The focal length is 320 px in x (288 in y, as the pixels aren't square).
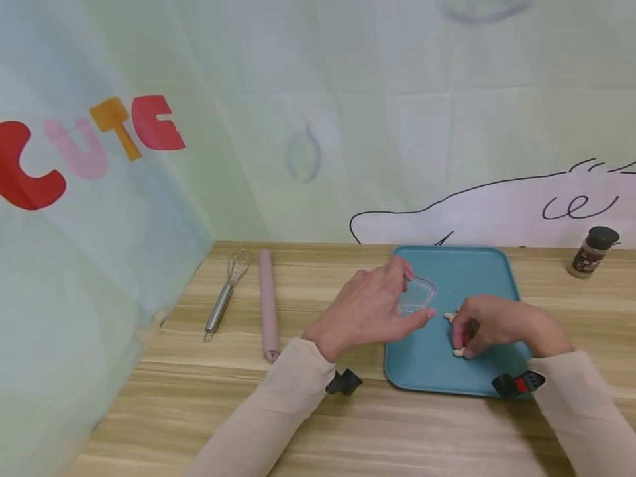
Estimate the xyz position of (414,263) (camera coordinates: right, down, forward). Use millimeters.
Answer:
(183, 53, 596)

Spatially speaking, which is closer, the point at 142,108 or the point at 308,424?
the point at 308,424

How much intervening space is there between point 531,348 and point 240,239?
0.583 metres

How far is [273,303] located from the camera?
58.2 centimetres

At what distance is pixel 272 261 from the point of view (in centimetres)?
68.5

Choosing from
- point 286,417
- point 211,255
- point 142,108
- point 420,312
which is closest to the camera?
point 286,417

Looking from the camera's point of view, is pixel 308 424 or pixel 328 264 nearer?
pixel 308 424

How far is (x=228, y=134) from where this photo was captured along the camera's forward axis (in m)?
0.547

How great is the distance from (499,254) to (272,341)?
0.443m

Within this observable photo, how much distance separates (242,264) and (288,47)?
0.430 m

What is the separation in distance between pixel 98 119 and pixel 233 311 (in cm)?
38.6

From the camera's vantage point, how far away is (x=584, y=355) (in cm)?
33.2

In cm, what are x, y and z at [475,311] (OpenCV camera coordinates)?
(21.9, 11.3, 43.1)

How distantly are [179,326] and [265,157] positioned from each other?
359 millimetres

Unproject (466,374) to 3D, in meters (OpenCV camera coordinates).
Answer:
(0.214, 0.219, 0.448)

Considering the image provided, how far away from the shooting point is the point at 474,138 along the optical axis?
47.4cm

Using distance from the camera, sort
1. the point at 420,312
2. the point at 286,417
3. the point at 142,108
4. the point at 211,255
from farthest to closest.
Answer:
the point at 211,255 > the point at 142,108 > the point at 420,312 > the point at 286,417

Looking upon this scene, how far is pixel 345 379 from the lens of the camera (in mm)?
381

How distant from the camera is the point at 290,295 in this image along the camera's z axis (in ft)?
2.002

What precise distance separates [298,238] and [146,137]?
1.107 ft

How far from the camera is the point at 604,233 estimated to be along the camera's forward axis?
479 mm

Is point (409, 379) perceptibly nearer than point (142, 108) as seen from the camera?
Yes

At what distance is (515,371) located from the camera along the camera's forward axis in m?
0.446
